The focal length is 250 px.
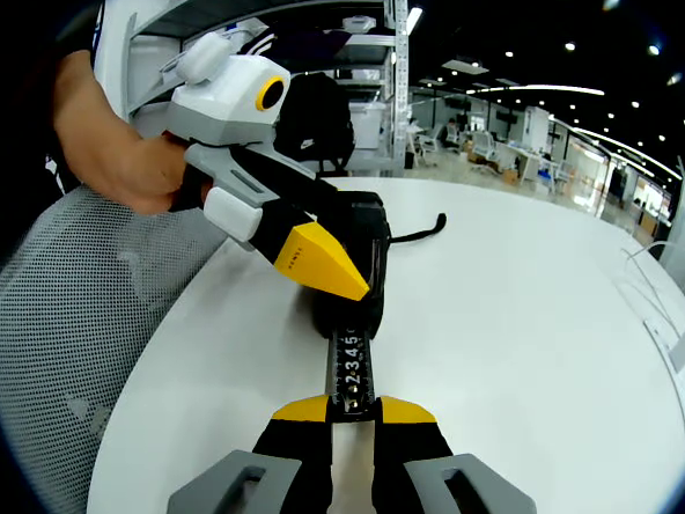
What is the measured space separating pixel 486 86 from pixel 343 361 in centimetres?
635.9

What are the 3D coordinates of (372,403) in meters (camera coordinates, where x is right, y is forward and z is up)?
(0.014, 0.106, -0.072)

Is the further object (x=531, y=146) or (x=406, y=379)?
(x=531, y=146)

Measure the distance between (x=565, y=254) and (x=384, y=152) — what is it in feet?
3.03

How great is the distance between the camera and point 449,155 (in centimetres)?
409.6

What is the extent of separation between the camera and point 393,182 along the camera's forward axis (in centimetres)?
48.0

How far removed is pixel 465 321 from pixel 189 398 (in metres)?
0.21

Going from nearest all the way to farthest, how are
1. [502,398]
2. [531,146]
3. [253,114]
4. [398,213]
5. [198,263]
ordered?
1. [502,398]
2. [253,114]
3. [198,263]
4. [398,213]
5. [531,146]

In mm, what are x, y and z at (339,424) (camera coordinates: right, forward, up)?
(-3, 110, -90)

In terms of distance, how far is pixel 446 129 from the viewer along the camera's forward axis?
450.7cm

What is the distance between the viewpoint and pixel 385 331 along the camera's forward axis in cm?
16.8

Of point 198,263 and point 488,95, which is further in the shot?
point 488,95

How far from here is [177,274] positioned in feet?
0.77

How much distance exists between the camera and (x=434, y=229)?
0.936 feet

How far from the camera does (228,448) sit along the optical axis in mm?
94

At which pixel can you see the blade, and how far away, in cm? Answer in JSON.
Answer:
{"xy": [352, 374], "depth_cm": 12.0}

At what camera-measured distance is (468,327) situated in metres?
0.17

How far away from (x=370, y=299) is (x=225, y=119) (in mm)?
141
